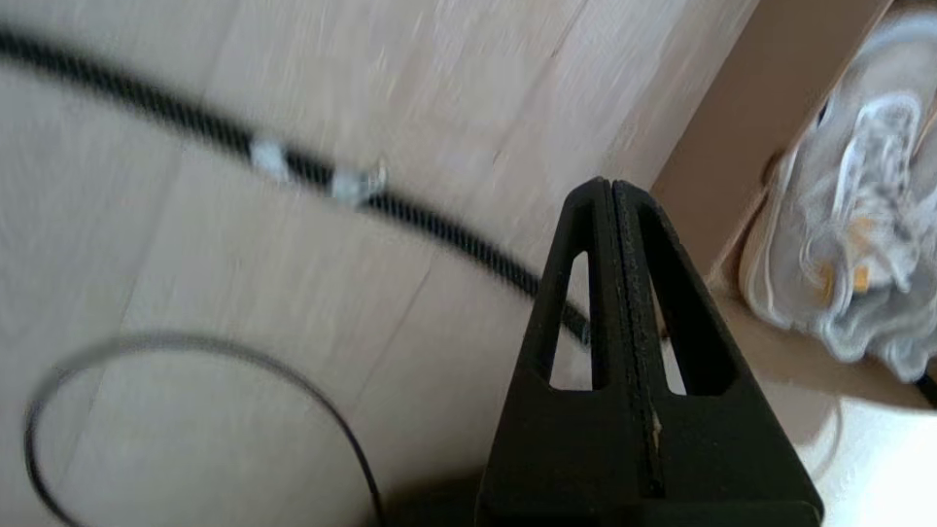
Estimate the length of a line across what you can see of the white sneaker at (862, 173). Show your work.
True size ≈ 25.5 cm
Edge pixels: (799, 329), (931, 8)
Apparent size = √((931 - 799)² + (329 - 8)²) = 347 px
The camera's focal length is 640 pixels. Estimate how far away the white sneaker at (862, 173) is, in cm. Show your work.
Depth = focal length · true size / apparent size = 640 · 25.5 / 347 = 47.0 cm
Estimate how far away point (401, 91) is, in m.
0.462
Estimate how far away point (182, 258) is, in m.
0.495
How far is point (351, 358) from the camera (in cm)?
57.9
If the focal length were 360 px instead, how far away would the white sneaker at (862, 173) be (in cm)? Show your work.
Depth = focal length · true size / apparent size = 360 · 25.5 / 347 = 26.5 cm
